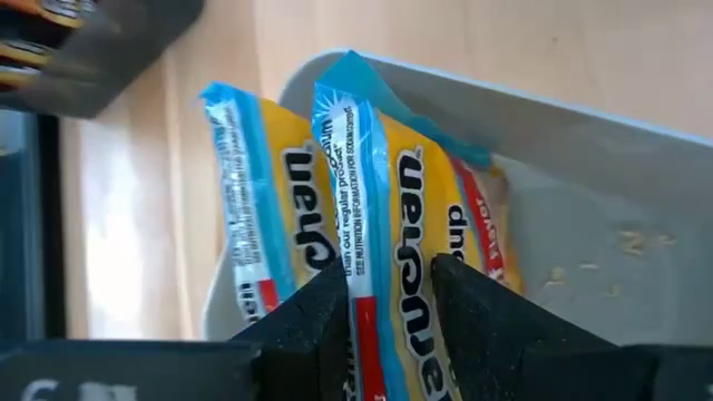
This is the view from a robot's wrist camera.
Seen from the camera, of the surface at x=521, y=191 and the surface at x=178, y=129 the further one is the surface at x=178, y=129.
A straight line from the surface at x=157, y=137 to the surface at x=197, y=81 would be 0.057 meters long.
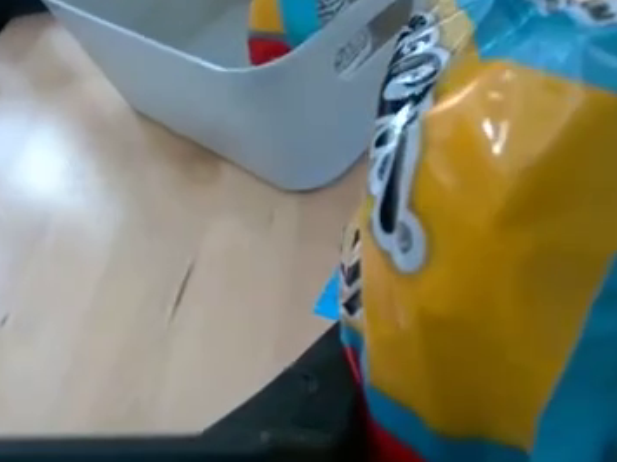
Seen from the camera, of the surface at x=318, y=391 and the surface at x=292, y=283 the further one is the surface at x=292, y=283.
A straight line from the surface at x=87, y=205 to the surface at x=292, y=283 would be 0.139 meters long.
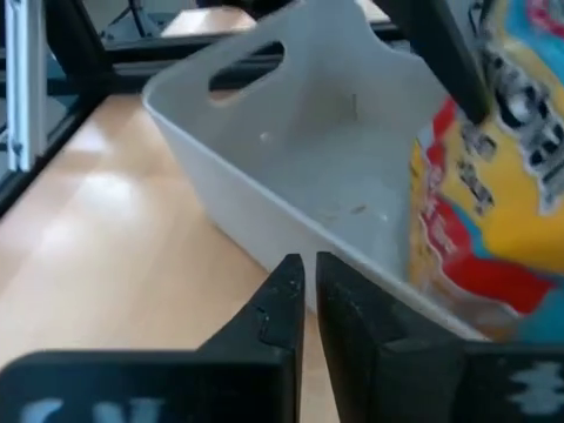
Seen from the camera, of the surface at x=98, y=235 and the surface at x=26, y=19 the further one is the surface at x=26, y=19.
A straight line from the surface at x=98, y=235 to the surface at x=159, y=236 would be 0.042 meters long.
